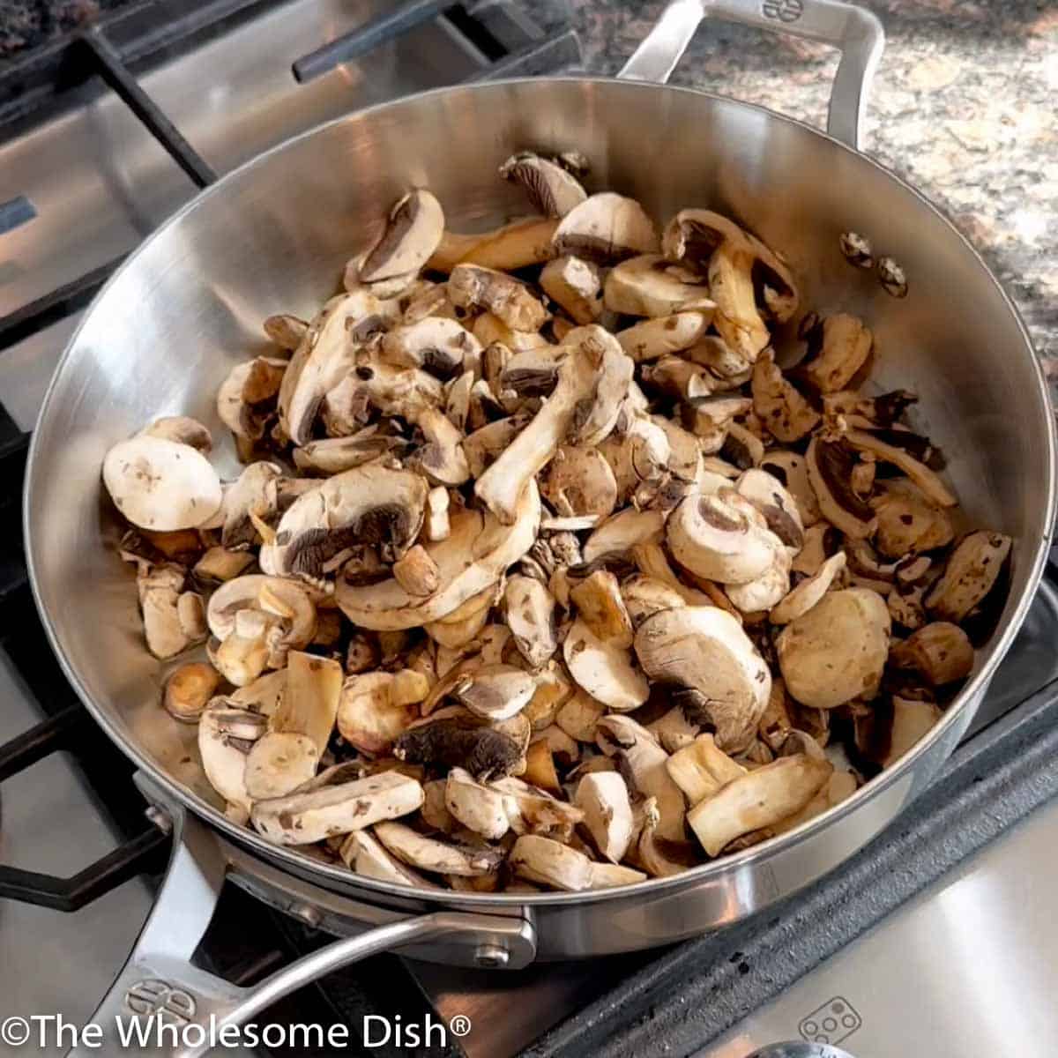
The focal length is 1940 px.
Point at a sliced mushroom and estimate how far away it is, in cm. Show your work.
Position in the image: (337, 809)
Endpoints: (254, 824), (421, 790)
Size in the image = √((421 - 254)² + (824 - 790)²) = 170 px
True size ≈ 4.3 cm
Distance from the camera = focal length × true size / size in the image = 1940 × 4.3 / 170 = 49.1 cm
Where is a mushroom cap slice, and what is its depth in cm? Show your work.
Position in the image: (455, 568)
Endpoints: (353, 623), (538, 515)
Size in the image = √((538 - 353)² + (623 - 515)²) = 214 px
True size ≈ 5.9 cm
Distance from the camera = focal length × true size / size in the image = 1940 × 5.9 / 214 = 53.5 cm
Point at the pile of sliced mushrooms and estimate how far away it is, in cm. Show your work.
Position in the image: (555, 552)
Endpoints: (142, 584), (999, 533)
Size in the image = √((999 - 142)² + (584 - 533)²) = 859 px
True size ≈ 24.3 cm
Distance from the camera = focal length × true size / size in the image = 1940 × 24.3 / 859 = 54.9 cm
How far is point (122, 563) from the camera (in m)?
0.586
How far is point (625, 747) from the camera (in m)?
0.524
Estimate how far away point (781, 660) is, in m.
0.538
